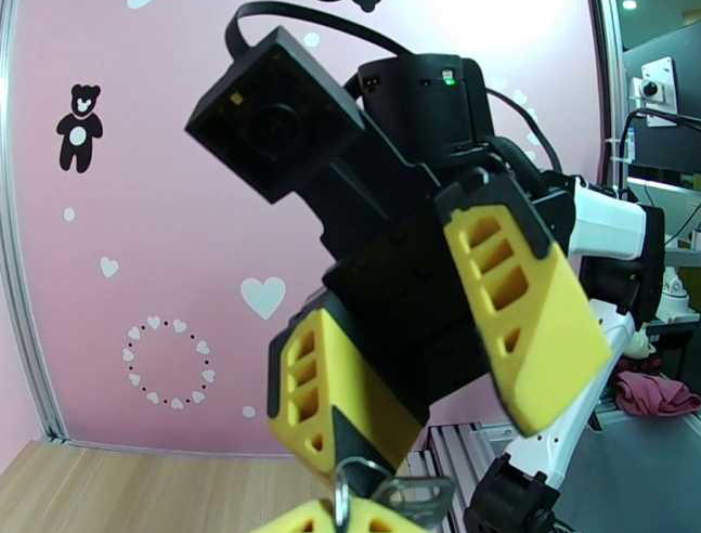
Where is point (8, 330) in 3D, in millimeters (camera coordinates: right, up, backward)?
(-631, -108, -644)

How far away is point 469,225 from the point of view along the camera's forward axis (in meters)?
0.14

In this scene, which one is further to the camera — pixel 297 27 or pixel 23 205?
pixel 23 205

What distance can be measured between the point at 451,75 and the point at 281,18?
48.0 centimetres

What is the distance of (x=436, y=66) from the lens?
0.20m

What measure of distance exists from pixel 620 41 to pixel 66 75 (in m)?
0.90

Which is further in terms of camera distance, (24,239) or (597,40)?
(24,239)

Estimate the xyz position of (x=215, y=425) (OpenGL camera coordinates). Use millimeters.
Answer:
(-232, -270, -723)

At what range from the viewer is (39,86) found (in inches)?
23.18

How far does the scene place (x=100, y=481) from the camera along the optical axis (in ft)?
1.86

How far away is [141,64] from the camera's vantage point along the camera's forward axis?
0.59 meters

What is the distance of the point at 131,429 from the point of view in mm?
731

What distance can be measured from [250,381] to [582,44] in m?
0.76

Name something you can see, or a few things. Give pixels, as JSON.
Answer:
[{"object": "thin metal keyring", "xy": [339, 490]}, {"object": "small flat key", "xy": [418, 494]}]

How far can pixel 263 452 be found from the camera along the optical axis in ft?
2.41

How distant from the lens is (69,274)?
667 mm

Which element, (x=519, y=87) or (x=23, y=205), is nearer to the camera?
(x=519, y=87)

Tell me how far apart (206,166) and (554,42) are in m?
0.56
